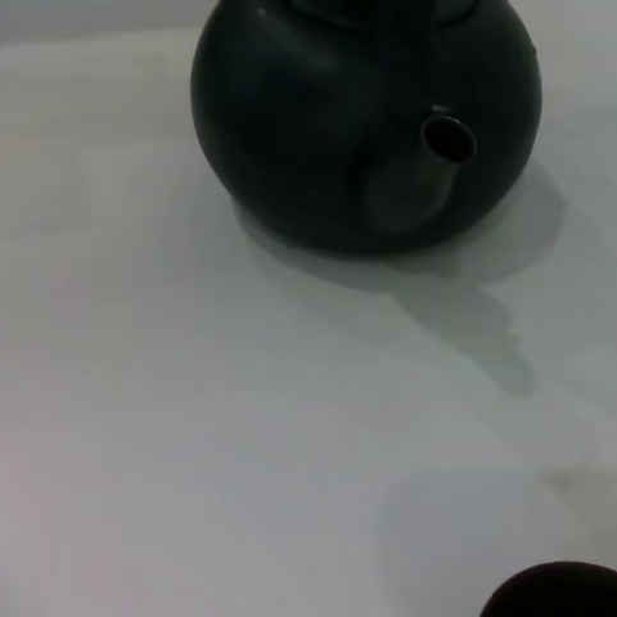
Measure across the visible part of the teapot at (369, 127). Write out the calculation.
Physical size ≈ 12.3 cm
Edges: (196, 127), (537, 127)
Size in pixels = 537 - 196 = 341 px
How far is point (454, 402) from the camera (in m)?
0.25
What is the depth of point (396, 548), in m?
0.21
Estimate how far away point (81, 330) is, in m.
0.27
